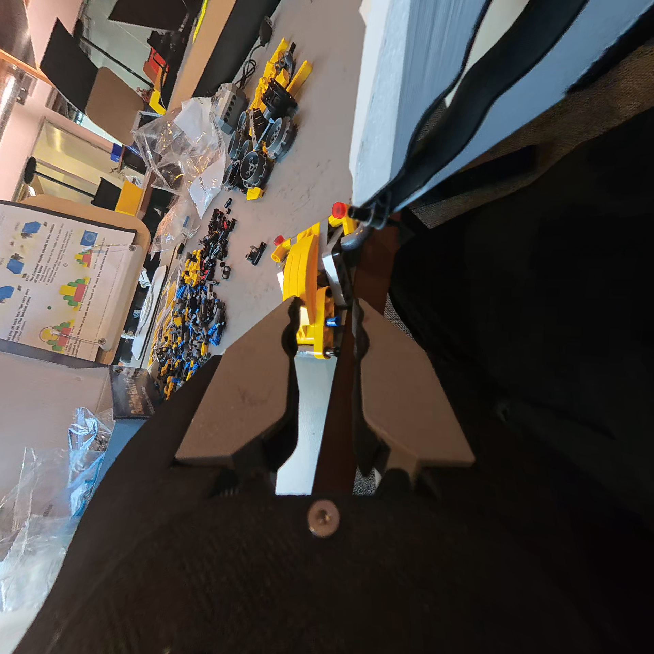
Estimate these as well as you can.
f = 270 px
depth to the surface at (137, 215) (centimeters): 164.0
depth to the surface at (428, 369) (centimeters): 8.8
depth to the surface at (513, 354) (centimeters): 20.1
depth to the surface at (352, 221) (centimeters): 14.2
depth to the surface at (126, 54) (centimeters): 473.4
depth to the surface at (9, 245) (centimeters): 51.5
